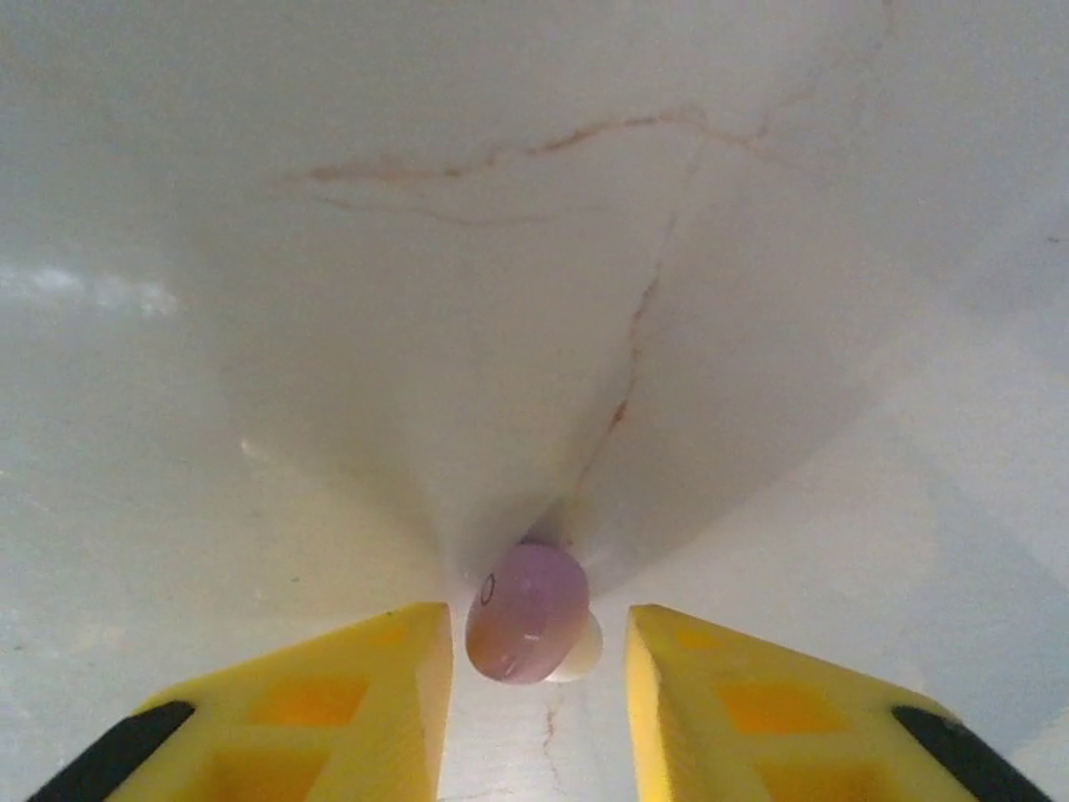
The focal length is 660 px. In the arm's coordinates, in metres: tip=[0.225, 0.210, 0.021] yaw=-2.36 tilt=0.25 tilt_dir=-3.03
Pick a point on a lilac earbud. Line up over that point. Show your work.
Lilac earbud: pixel (530, 614)
Spot straight below the gripper: (540, 635)
Offset right in the picture ≈ -0.002 m
Offset up in the picture ≈ 0.009 m
Picture right, in the arm's axes = (cos(yaw), sin(yaw)) = (cos(-2.36), sin(-2.36)) = (-0.710, -0.704)
Picture up, in the arm's axes = (-sin(yaw), cos(yaw)) = (0.704, -0.710)
Move = offset right × picture right + offset up × picture up = -0.002 × (-0.710, -0.704) + 0.009 × (0.704, -0.710) = (0.008, -0.005) m
New position = tip + move = (0.225, 0.210) + (0.008, -0.005) = (0.233, 0.205) m
Distance to move = √(0.008² + (-0.005)²) = 0.009 m
Lined up before the move (within 0.02 m)? 0.009 < 0.02, so yes
